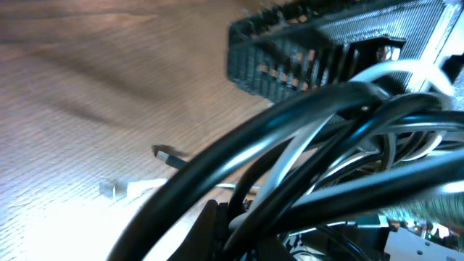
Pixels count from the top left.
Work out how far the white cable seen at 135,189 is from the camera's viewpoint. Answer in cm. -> 25.4 centimetres
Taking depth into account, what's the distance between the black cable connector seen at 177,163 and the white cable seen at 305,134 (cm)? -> 22.8 centimetres
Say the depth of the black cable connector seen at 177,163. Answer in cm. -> 27.9 centimetres
